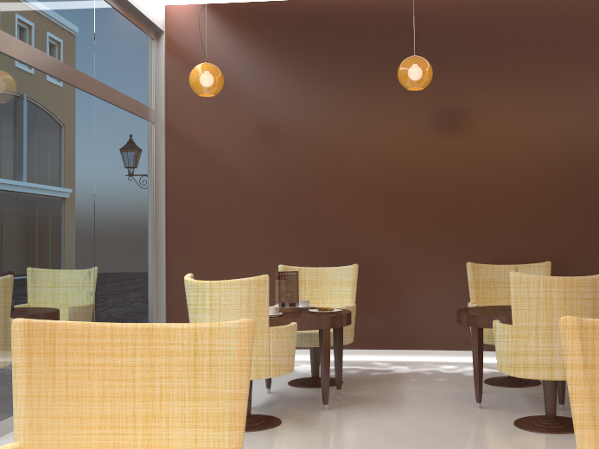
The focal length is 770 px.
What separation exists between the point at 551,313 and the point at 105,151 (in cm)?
413

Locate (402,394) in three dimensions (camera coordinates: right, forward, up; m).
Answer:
(0.82, 6.09, -1.35)

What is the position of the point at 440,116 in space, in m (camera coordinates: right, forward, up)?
(1.44, 7.76, 1.11)

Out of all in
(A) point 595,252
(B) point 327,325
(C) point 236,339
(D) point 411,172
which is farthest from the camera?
(D) point 411,172

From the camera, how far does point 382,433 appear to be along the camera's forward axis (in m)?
4.87

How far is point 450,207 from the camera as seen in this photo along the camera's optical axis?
771 cm

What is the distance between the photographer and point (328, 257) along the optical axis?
26.3 ft

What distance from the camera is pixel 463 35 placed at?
7.70m

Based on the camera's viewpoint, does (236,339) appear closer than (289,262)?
Yes

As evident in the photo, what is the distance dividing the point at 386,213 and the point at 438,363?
1.60 m

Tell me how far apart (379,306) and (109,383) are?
18.8ft

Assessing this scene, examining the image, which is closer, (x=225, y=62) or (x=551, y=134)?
(x=551, y=134)

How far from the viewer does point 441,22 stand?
7773 mm

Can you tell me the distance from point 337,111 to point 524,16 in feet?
6.94

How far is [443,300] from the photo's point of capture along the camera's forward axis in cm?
772

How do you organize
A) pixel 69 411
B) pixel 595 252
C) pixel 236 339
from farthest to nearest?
pixel 595 252, pixel 69 411, pixel 236 339

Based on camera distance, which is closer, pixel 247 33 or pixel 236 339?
pixel 236 339

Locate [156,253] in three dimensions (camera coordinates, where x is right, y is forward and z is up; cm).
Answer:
(-150, 821, -30)

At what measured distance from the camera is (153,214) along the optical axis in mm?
8147

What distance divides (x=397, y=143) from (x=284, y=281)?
2558mm

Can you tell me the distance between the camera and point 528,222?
7.45 m

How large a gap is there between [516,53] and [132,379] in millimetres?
6207

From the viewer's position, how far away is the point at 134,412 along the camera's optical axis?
234cm
